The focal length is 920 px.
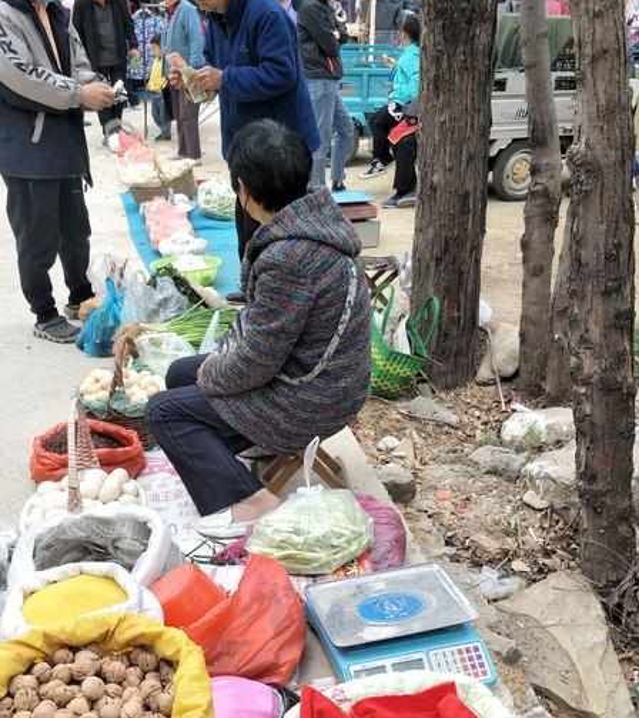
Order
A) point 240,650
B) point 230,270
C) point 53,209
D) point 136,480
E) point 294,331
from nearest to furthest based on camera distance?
point 240,650, point 294,331, point 136,480, point 53,209, point 230,270

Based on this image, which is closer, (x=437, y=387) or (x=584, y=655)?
(x=584, y=655)

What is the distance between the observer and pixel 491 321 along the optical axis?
212 inches

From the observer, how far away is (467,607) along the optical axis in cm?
260

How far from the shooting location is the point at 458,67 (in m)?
4.21

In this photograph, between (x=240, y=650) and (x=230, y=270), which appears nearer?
(x=240, y=650)

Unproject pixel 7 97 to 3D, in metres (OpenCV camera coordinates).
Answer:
(-1.54, -1.29, 4.51)

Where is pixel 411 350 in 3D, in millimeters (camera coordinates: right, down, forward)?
(472, -43, 4748)

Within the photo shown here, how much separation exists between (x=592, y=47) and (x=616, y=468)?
54.7 inches

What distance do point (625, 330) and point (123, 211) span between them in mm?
5775

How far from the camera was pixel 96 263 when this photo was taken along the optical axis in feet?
18.0

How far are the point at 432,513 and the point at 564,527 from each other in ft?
1.76

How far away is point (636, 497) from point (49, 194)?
3194 millimetres

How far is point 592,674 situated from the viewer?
9.37ft

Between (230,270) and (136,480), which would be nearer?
(136,480)

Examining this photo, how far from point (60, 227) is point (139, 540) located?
283cm

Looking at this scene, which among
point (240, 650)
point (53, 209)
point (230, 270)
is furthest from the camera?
point (230, 270)

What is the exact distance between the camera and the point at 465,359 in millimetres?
4863

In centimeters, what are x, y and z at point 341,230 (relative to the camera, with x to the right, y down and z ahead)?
(7, -40, 288)

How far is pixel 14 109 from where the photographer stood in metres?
4.56

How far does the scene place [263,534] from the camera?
2856 mm

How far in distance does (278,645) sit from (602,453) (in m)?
1.38

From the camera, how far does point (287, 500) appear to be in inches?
116
